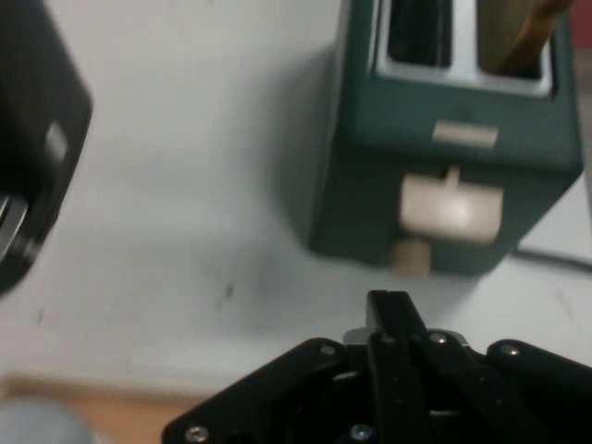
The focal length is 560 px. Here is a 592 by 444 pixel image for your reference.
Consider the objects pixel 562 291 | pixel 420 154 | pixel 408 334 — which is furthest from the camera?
pixel 562 291

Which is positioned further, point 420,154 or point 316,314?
point 316,314

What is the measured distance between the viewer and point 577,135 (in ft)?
0.941

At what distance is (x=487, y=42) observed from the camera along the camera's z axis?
12.42 inches

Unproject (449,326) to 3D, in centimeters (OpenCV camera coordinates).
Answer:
(11.0, 7.6, 40.4)

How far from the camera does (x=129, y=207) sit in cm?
43.9

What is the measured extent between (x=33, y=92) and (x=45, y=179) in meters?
0.067

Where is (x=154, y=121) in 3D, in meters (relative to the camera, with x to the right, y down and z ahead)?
(-0.120, -0.084, 0.475)

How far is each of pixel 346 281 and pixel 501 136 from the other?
17.5 centimetres

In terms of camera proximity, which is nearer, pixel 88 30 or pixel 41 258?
pixel 41 258

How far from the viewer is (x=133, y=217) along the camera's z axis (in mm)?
435

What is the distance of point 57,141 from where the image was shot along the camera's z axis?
1.340 feet

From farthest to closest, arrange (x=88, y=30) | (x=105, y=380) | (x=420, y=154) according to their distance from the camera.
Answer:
(x=88, y=30), (x=105, y=380), (x=420, y=154)

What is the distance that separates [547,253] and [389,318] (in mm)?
330

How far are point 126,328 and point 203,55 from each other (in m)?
0.254

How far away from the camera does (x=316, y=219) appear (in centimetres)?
37.0

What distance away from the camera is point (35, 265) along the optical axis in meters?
0.415

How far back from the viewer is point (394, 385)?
0.112 m

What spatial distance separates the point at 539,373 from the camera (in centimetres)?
12.9

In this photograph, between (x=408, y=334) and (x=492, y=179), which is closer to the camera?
(x=408, y=334)

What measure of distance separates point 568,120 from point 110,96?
36.1 centimetres

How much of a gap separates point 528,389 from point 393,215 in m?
0.213

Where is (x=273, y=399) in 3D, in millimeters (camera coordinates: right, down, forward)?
(-5, 36, 113)
